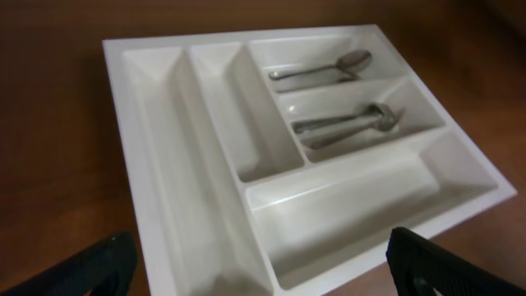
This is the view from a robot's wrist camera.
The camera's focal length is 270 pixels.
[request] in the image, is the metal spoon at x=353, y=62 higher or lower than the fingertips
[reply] higher
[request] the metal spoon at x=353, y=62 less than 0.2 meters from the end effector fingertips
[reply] no
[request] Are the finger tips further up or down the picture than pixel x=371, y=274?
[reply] up
